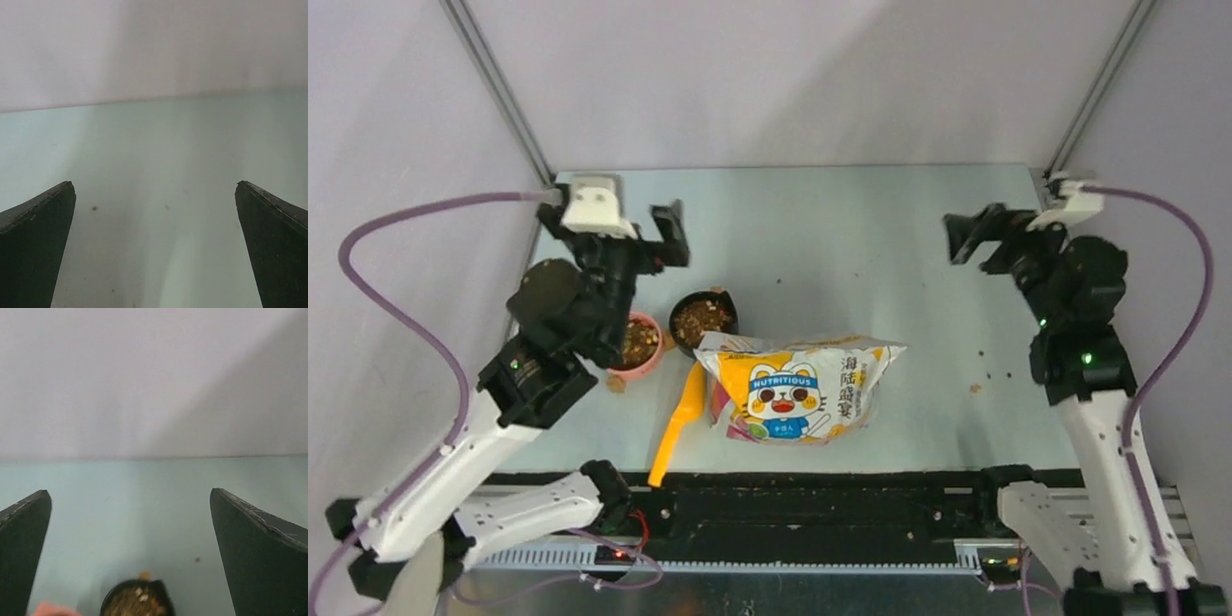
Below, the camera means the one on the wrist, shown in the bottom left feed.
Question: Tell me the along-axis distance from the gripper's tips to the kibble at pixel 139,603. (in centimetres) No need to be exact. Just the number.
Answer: 4

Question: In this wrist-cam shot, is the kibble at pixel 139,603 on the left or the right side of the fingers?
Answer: right

